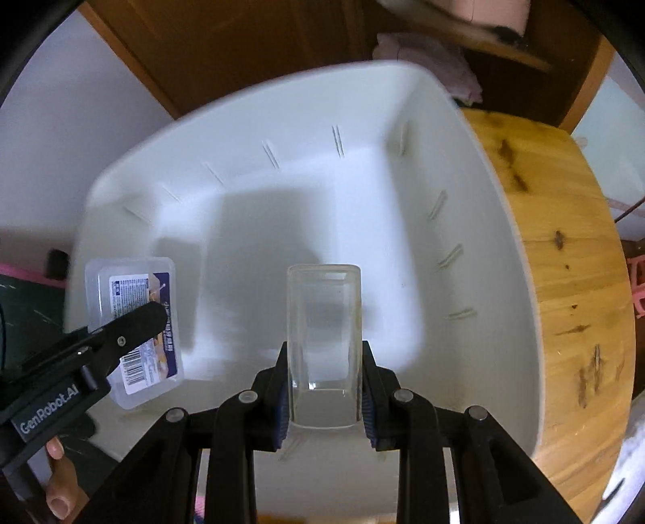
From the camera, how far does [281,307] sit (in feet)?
0.605

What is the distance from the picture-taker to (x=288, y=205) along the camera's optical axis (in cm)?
20.3

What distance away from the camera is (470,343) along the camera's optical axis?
0.141 meters

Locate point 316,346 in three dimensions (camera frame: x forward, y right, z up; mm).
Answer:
(94, -4, -24)

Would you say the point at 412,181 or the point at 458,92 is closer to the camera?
the point at 412,181

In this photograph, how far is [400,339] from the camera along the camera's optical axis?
16.4cm

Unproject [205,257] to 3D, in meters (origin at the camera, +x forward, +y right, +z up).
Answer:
(0.208, -0.110, 0.025)

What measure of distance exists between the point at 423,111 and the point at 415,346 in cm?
17.3

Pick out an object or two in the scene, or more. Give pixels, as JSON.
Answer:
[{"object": "round wooden table", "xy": [573, 282]}, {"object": "clear plastic case", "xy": [325, 343]}, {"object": "dark wooden door", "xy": [242, 53]}]

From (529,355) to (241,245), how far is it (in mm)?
215

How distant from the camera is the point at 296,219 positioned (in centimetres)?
19.9

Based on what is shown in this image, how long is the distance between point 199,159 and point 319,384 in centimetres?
20.6

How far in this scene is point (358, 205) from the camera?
19.1 cm

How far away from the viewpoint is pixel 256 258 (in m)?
0.197

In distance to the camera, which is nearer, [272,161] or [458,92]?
[272,161]

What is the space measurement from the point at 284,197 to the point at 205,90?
1045 millimetres

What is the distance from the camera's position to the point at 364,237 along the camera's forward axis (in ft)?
0.607

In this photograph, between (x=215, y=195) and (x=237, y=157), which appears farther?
(x=215, y=195)
